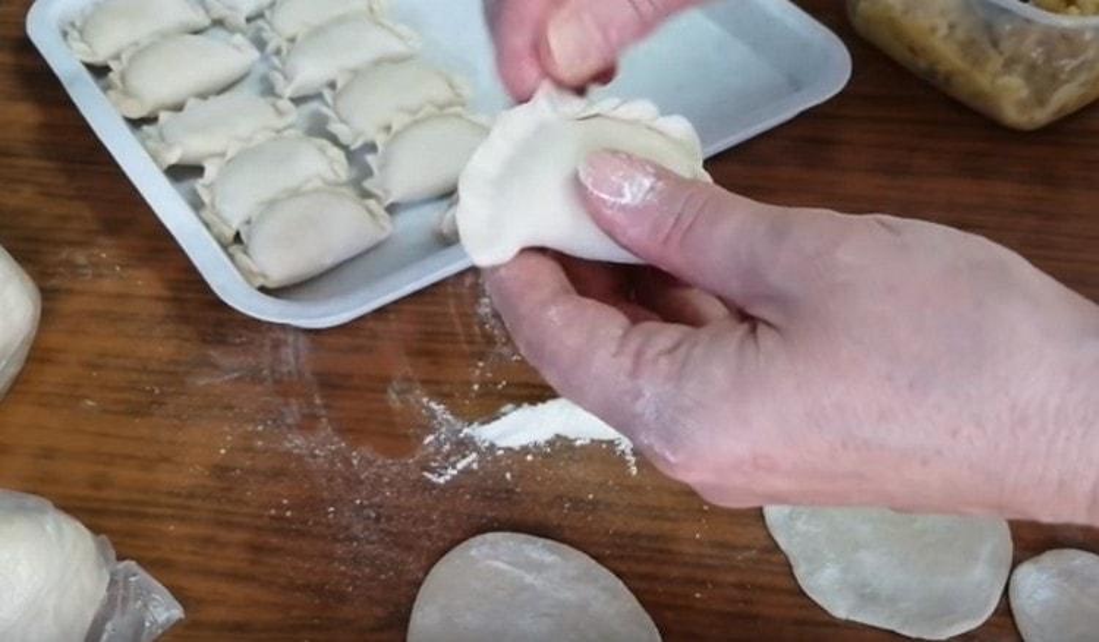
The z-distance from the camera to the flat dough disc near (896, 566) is 0.754m.
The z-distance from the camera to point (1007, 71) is 0.861m.
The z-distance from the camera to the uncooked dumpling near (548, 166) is 0.695m.
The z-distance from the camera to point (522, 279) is 0.678m.
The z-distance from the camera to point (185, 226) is 0.833m.
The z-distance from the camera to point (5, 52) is 0.939m.
